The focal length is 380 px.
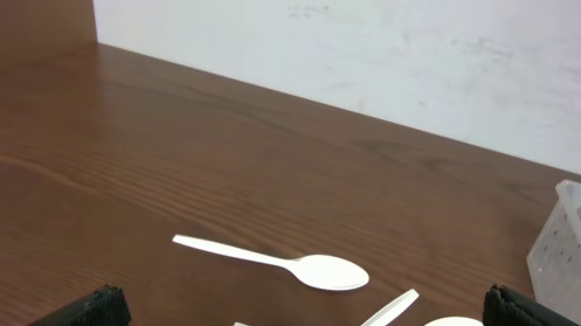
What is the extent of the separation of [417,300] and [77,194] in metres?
0.32

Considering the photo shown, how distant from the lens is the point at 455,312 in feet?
1.01

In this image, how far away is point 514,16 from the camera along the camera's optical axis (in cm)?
49.4

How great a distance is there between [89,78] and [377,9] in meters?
0.43

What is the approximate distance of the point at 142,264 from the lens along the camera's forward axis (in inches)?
11.92

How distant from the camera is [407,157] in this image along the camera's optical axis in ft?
1.71

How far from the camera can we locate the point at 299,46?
23.57 inches

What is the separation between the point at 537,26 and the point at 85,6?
0.70 metres

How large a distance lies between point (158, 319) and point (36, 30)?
539 millimetres

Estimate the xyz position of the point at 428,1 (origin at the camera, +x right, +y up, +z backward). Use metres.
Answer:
(0.189, 0.220, -0.516)

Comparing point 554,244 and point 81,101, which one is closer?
point 554,244

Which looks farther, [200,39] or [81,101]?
[200,39]

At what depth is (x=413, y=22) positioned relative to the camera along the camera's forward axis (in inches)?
21.04

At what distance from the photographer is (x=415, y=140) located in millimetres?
572

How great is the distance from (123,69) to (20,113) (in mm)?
193

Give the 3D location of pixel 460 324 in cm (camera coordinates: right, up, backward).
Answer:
(13.1, -12.5, -28.5)

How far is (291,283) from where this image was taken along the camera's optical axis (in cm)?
30.9

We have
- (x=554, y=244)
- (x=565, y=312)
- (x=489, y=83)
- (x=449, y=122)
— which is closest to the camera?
(x=565, y=312)

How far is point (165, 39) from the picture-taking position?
662 mm

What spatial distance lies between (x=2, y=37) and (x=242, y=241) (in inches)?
19.01

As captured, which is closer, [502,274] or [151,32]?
[502,274]

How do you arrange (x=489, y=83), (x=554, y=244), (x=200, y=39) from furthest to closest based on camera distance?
(x=200, y=39)
(x=489, y=83)
(x=554, y=244)

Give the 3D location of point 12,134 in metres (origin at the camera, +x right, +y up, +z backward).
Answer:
(-0.305, 0.031, -0.422)
